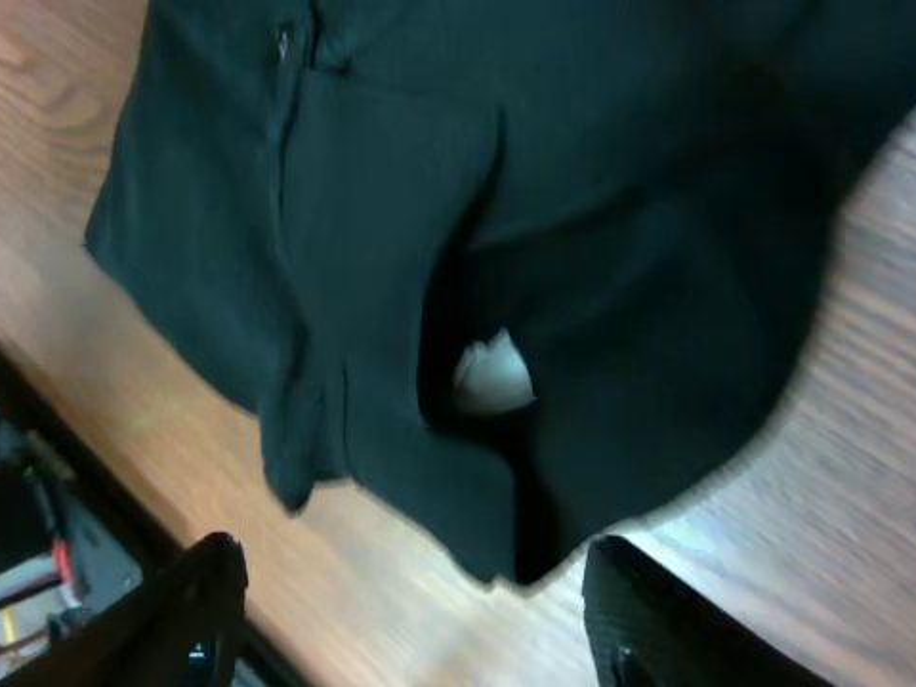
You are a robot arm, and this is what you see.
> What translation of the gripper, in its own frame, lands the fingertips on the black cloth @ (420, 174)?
Right by 0.1 inches / up by 1.9 inches / forward by 2.7 inches
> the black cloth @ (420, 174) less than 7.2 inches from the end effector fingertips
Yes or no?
Yes
